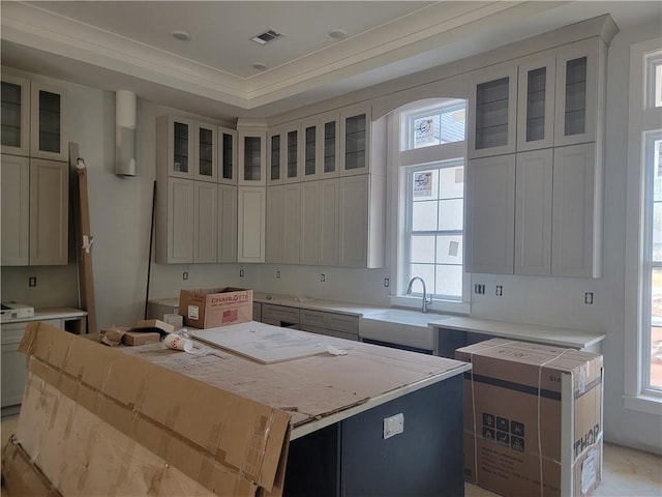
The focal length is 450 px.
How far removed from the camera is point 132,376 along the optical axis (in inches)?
69.9

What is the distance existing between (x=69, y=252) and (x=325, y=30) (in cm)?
323

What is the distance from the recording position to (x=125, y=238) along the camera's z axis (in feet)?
16.2

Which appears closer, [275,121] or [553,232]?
[553,232]

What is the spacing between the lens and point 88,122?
462 centimetres

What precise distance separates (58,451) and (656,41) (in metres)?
4.40

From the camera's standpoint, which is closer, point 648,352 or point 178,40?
point 648,352

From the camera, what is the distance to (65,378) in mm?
2160

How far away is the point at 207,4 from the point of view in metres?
3.45

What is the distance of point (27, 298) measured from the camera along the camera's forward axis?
4.25 metres

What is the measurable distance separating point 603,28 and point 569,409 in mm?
2555

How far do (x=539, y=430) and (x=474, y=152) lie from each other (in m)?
2.18

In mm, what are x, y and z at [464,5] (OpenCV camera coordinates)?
(1001, -1813, 3338)

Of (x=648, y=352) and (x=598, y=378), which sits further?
(x=648, y=352)

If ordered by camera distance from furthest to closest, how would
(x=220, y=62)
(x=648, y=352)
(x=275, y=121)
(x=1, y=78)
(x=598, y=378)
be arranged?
(x=275, y=121), (x=220, y=62), (x=1, y=78), (x=648, y=352), (x=598, y=378)

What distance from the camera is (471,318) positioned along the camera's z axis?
3.93m

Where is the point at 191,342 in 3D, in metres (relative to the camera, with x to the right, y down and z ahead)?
(-0.74, 0.50, 2.37)

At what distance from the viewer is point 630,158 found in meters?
3.22

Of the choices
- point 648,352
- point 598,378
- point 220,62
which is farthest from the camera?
point 220,62

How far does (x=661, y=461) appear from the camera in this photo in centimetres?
304

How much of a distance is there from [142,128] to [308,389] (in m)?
4.35

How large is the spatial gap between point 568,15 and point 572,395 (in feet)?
8.17

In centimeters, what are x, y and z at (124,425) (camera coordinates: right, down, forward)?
(-80, 68, 173)
